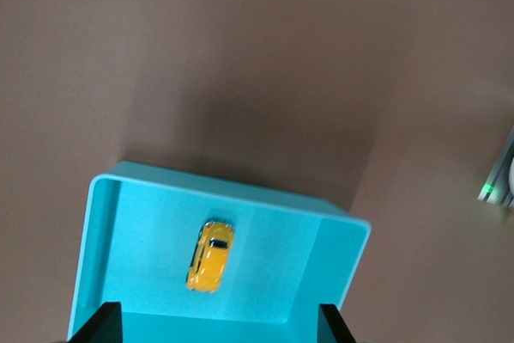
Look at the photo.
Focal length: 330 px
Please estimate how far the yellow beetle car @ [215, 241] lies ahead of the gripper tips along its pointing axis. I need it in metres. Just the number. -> 0.281
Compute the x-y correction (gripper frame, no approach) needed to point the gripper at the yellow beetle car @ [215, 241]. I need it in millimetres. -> 25 to the left; 39 down
